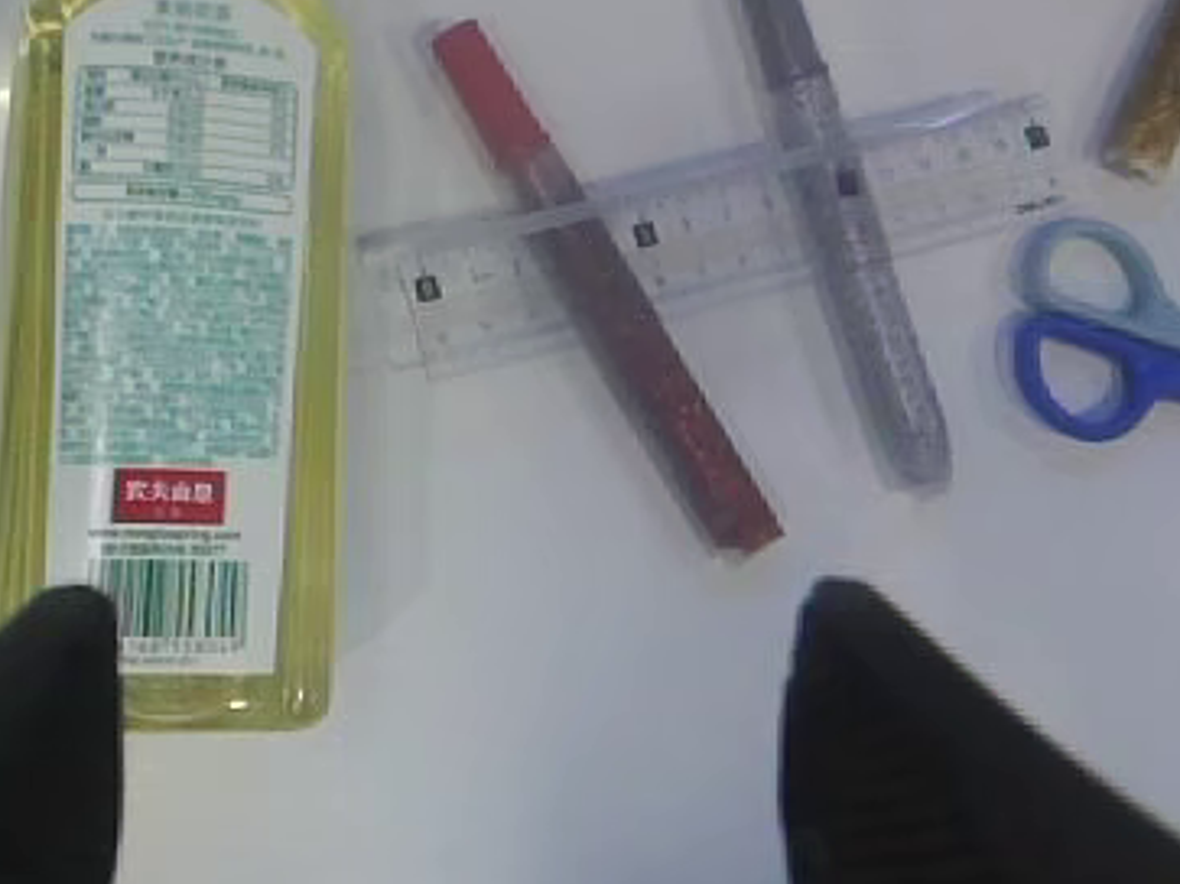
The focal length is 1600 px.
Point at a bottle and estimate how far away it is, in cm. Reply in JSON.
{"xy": [177, 154], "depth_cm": 27.3}
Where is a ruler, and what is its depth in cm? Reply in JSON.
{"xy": [459, 294], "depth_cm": 33.3}
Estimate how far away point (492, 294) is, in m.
0.34
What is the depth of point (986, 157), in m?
0.37
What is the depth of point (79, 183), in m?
0.27
